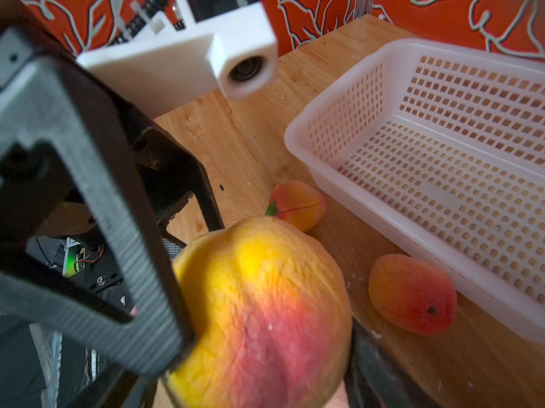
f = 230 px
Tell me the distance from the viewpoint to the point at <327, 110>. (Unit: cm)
About 32.2 cm.

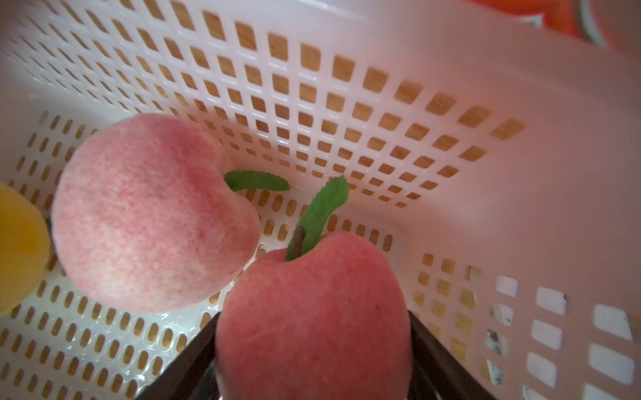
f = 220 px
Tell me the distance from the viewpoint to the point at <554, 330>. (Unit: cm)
About 7.6 cm.

